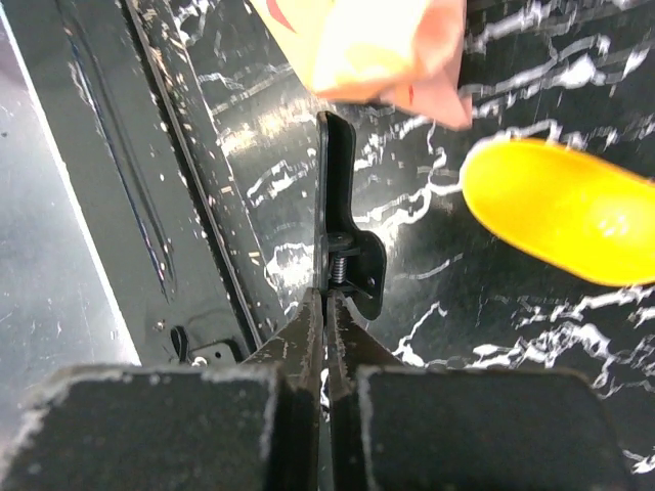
Input: How far off is the spot at (x=373, y=291) from whoever took this picture? (Unit: cm) Return JSON.
Output: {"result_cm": 14.5}
Input: What's the distance from my viewpoint to the spot at (x=18, y=329)? (Unit: cm) Return JSON.
Output: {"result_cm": 42.8}
Input: How far apart are the spot at (x=373, y=291) and the spot at (x=609, y=155) in real space, point to point? (Unit: cm) Return JSON.
Output: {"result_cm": 20.7}
Input: Is the spot at (x=288, y=271) nearer to the point the photo was taken from than the spot at (x=609, y=155)? Return JSON.
Output: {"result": false}
Input: which of the spot at (x=51, y=233) and the spot at (x=272, y=48) does the camera see from farther away
Return JSON.
Output: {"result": "spot at (x=51, y=233)"}
